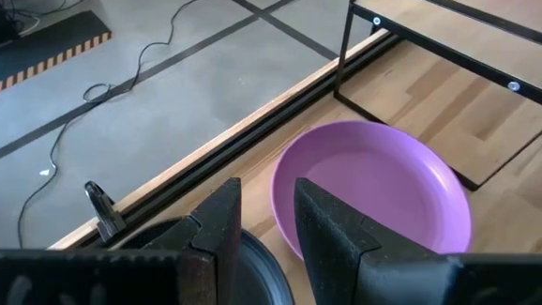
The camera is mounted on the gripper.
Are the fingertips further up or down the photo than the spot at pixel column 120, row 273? Up
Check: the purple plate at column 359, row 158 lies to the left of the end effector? No
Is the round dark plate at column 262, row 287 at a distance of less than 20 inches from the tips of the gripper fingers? Yes
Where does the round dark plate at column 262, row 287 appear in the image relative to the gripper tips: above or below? Below
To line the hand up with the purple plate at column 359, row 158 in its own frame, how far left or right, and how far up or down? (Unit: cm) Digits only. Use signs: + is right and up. [13.0, -9.3]
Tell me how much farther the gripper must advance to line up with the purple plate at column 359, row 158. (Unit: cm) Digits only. 24.4
